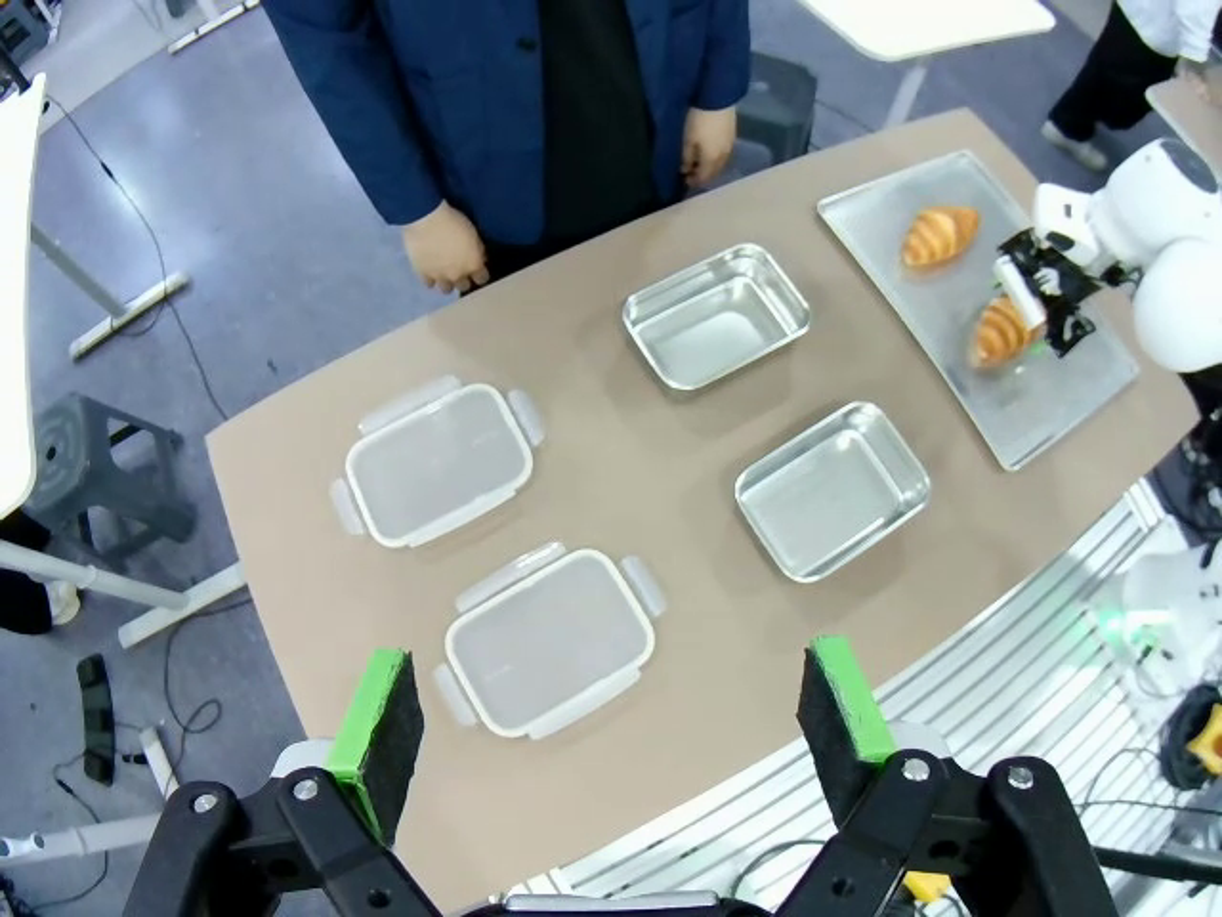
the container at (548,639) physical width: 166 millimetres.
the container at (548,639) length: 240 millimetres.
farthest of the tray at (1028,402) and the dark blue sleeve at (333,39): The tray.
